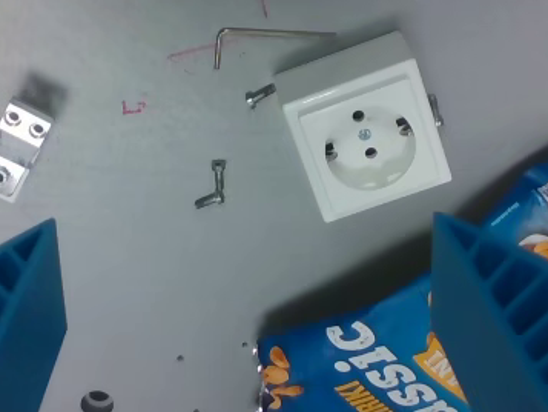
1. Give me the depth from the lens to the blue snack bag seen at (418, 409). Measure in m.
~0.487m
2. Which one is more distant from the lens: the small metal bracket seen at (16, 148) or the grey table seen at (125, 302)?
the grey table
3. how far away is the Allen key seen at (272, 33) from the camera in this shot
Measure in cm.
~43.7cm
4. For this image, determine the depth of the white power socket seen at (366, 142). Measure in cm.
~43.0cm
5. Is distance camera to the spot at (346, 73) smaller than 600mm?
yes
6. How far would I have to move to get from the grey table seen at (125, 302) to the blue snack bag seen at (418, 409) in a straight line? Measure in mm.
~163mm
